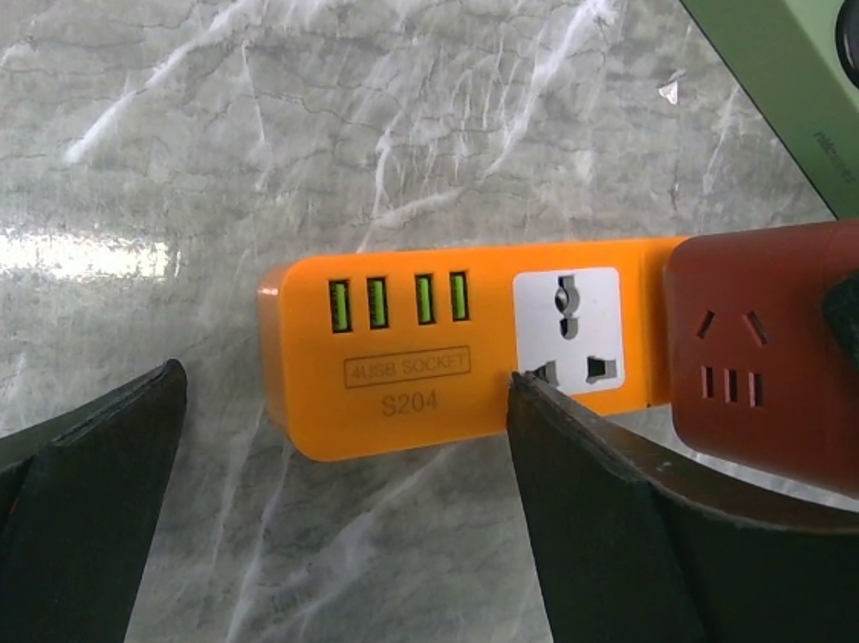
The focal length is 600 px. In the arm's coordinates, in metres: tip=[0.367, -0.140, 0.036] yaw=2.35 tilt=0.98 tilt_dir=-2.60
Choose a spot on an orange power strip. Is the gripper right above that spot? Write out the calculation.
Orange power strip: at (392, 350)
Where the gripper would land: (344, 383)
Offset right in the image ≈ 0.010 m
Offset up in the image ≈ 0.009 m
Image right, in the arm's axes = (cos(yaw), sin(yaw)) = (cos(2.35), sin(2.35)) = (-0.703, 0.711)
Image up, in the arm's axes = (-sin(yaw), cos(yaw)) = (-0.711, -0.703)
Move = offset right × image right + offset up × image up = 0.010 × (-0.703, 0.711) + 0.009 × (-0.711, -0.703) = (-0.013, 0.001) m
New position = tip + move = (0.367, -0.140) + (-0.013, 0.001) = (0.354, -0.139) m
Length of the move = √((-0.013)² + 0.001²) = 0.013 m
Lined up (within 0.02 m)? 0.013 < 0.02, so yes
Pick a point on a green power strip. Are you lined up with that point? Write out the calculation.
Green power strip: at (775, 6)
Where the gripper would land: (344, 383)
Offset right in the image ≈ 0.141 m
Offset up in the image ≈ 0.122 m
Image right, in the arm's axes = (cos(yaw), sin(yaw)) = (cos(2.35), sin(2.35)) = (-0.703, 0.711)
Image up, in the arm's axes = (-sin(yaw), cos(yaw)) = (-0.711, -0.703)
Move = offset right × image right + offset up × image up = 0.141 × (-0.703, 0.711) + 0.122 × (-0.711, -0.703) = (-0.186, 0.014) m
New position = tip + move = (0.367, -0.140) + (-0.186, 0.014) = (0.181, -0.126) m
Length of the move = √((-0.186)² + 0.014²) = 0.187 m
Lined up (within 0.02 m)? 0.187 ≥ 0.02, so no
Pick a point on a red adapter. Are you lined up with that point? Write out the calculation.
Red adapter: at (764, 384)
Where the gripper would land: (344, 383)
Offset right in the image ≈ 0.081 m
Offset up in the image ≈ 0.002 m
Image right, in the arm's axes = (cos(yaw), sin(yaw)) = (cos(2.35), sin(2.35)) = (-0.703, 0.711)
Image up, in the arm's axes = (-sin(yaw), cos(yaw)) = (-0.711, -0.703)
Move = offset right × image right + offset up × image up = 0.081 × (-0.703, 0.711) + 0.002 × (-0.711, -0.703) = (-0.058, 0.056) m
New position = tip + move = (0.367, -0.140) + (-0.058, 0.056) = (0.309, -0.084) m
Length of the move = √((-0.058)² + 0.056²) = 0.081 m
Lined up (within 0.02 m)? 0.081 ≥ 0.02, so no
